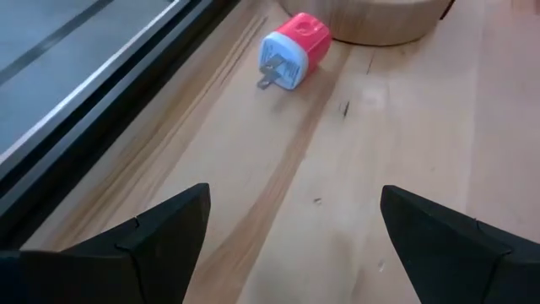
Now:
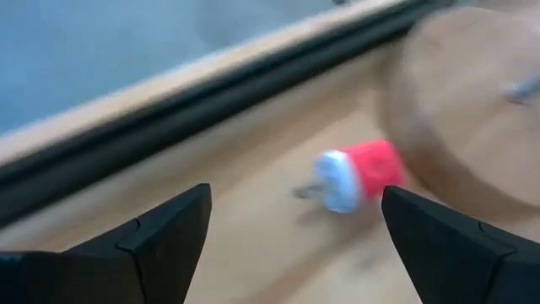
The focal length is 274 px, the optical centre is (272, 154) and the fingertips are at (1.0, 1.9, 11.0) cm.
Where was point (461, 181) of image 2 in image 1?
[373, 19]
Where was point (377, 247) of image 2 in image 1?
[344, 95]
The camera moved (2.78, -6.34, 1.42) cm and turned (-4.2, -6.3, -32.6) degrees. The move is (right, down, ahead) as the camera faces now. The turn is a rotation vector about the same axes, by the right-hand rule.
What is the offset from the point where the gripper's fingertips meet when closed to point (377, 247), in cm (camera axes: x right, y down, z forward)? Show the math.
Match in image 1: (344, 95)
Lens distortion: small
Without the rotation = (344, 95) rotated by (4.2, 6.3, 32.6) degrees = (405, 132)
Shift in y = 132 − 247 = -115 px
Pixels from centre = 132 − 154 = -22 px
Depth = (focal length × move down − pixels from centre × move ahead) ÷ shift = (274 × (-6.34) − (-22) × 1.42) ÷ (-115) = (-1737.16 − (-31.24)) ÷ (-115) = -1705.92 ÷ (-115) = 14.8 cm
Right of the camera = (x − centre x) × depth ÷ focal length = (377 − 272) × 14.8 ÷ 274 = 5.7 cm
Down from the camera = (y − centre y) × depth ÷ focal length = (247 − 154) × 14.8 ÷ 274 = 5.0 cm
From the fingertips = (right, down, depth) − fingertips = (5.7, 5.0, 14.8) − (1.0, 1.9, 11.0) = (4.7, 3.1, 3.8) cm
Between the fingers? no
